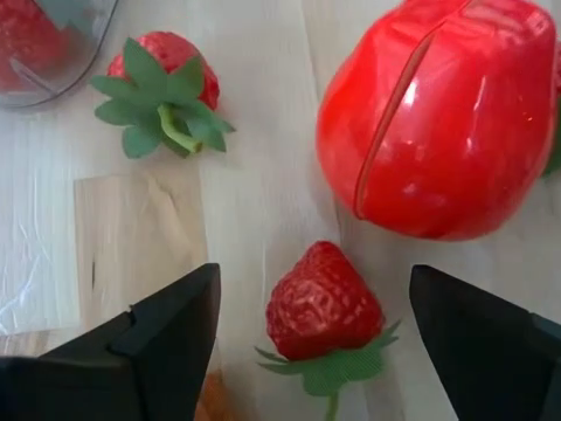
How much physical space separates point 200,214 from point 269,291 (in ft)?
0.113

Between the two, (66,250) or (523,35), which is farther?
(66,250)

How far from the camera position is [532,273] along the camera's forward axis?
122 millimetres

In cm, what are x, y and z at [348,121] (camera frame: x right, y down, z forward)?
(1.6, -2.1, 9.0)

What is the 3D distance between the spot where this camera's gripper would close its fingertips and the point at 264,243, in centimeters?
2.4

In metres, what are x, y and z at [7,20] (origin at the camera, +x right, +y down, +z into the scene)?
(-0.078, -0.054, 0.108)

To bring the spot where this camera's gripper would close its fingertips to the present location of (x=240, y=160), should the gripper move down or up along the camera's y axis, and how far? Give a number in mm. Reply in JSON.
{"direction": "up", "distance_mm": 37}

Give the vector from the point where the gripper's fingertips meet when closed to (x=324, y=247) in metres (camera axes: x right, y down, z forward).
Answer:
(0.002, -0.009, 0.003)

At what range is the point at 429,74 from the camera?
0.252ft

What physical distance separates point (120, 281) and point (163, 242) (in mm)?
18

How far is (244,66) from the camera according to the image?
13.5 centimetres

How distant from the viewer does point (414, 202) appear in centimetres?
8.7

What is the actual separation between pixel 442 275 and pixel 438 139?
3.7 centimetres

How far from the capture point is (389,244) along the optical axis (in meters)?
0.124

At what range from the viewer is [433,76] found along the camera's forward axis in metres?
0.077

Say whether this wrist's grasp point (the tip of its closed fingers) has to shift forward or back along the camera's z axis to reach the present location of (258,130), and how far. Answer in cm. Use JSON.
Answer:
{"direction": "forward", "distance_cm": 2.2}

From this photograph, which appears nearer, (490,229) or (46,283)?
(490,229)

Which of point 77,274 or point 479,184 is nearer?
point 479,184

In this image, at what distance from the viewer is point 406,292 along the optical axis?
122 mm

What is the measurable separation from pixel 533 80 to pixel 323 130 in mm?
48

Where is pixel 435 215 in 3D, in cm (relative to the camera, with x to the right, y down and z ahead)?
(3.6, 0.1, 8.7)

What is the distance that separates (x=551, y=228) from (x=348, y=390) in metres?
0.085

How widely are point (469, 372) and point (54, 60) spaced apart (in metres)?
0.148

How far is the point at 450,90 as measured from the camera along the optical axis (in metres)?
0.076

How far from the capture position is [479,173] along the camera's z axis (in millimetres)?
80
